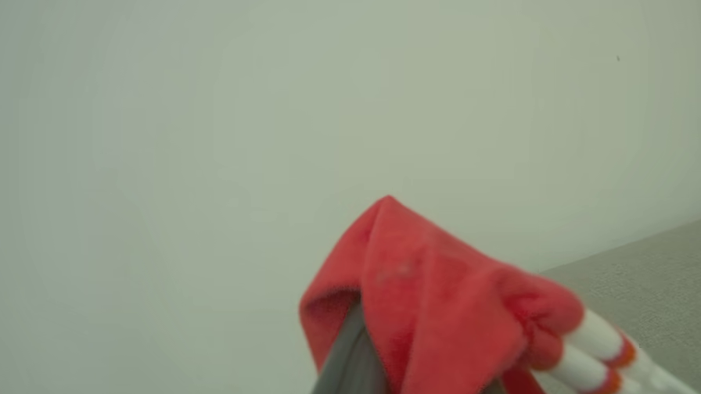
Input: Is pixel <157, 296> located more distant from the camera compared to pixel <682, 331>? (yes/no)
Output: yes
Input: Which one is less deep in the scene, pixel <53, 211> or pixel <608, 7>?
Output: Pixel <608, 7> is nearer.
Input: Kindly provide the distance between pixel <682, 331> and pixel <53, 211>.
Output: Best guess: 32.4 inches.
